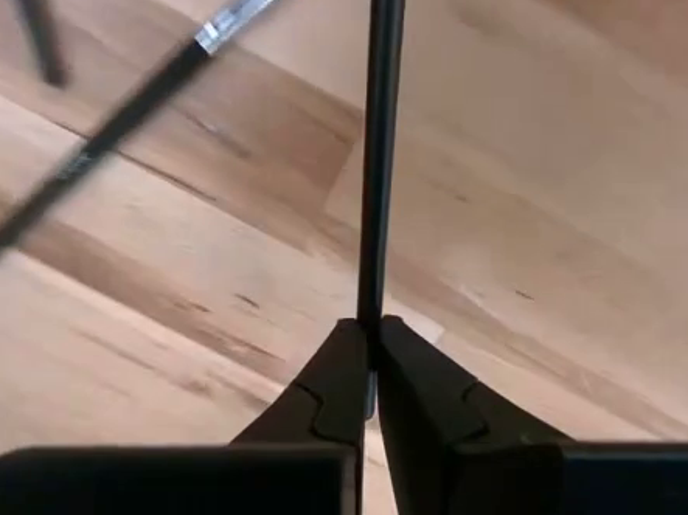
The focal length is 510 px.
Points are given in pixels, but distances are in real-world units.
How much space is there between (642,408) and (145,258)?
157mm

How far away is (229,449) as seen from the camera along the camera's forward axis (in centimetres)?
3.5

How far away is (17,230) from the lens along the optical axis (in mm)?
150

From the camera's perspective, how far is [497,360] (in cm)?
15.4

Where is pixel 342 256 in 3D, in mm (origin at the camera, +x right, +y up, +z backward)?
(-1, 0, -146)

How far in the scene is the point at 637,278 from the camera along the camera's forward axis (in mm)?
143

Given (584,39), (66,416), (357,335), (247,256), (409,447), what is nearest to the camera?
(409,447)

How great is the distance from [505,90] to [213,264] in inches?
3.70

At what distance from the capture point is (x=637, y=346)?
14.9cm

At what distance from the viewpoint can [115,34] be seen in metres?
0.130

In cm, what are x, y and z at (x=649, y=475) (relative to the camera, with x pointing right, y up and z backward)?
(2.2, -1.6, -3.7)

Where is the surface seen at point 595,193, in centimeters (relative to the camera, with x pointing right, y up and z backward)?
(6.7, 1.7, -13.6)

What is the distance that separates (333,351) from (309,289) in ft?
0.211

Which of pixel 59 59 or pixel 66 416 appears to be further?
pixel 66 416

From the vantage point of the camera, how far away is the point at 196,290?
0.501 feet

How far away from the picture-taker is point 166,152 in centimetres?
14.0

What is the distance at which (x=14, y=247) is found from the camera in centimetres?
15.2

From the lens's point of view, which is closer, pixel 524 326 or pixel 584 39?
pixel 584 39

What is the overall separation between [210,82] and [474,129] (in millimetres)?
71

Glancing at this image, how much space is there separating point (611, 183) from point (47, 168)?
15.7cm

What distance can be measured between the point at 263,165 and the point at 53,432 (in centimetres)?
12.4

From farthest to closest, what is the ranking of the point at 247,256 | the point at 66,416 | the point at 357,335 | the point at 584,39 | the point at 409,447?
the point at 66,416 → the point at 247,256 → the point at 584,39 → the point at 357,335 → the point at 409,447
